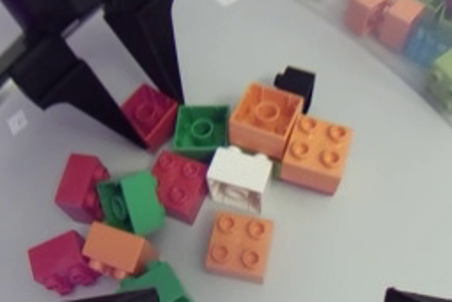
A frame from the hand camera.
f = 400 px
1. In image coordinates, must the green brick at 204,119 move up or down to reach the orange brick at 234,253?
down
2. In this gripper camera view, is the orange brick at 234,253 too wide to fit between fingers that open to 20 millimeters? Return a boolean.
true
